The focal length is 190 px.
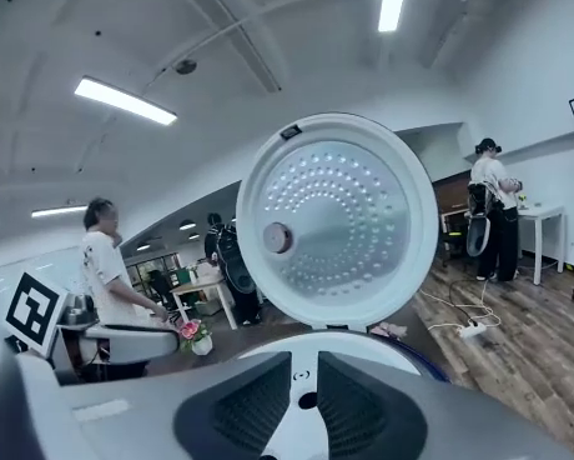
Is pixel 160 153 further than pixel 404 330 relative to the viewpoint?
Yes

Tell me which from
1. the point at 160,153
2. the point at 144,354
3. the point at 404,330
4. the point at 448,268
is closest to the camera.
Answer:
the point at 144,354

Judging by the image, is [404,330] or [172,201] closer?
[404,330]

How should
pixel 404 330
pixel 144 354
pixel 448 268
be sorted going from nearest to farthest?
pixel 144 354
pixel 404 330
pixel 448 268

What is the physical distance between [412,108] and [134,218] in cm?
583.1

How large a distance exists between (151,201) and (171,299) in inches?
83.44

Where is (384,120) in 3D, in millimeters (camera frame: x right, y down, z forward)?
(1369, -1643, 2413)

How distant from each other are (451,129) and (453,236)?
1.737m

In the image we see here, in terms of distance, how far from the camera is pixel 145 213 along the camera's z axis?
3.795 m

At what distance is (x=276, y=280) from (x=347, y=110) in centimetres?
311.0

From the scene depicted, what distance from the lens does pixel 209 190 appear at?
325.2 cm

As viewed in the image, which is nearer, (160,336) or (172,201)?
(160,336)

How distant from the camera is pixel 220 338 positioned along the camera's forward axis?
684mm

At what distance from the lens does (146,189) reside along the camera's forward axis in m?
3.670

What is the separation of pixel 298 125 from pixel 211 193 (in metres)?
3.403

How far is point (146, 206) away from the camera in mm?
3757

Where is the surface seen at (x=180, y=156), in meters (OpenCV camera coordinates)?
(-1.995, -1.409, 3.320)

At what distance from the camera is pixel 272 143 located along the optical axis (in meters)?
0.193

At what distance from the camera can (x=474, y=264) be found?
6.234 ft

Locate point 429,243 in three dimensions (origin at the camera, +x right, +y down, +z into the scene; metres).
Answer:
(0.114, 0.007, 0.126)

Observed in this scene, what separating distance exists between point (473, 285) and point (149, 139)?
5.675 meters

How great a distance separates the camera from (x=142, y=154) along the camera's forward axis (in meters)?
3.493

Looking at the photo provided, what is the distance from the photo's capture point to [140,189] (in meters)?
3.719
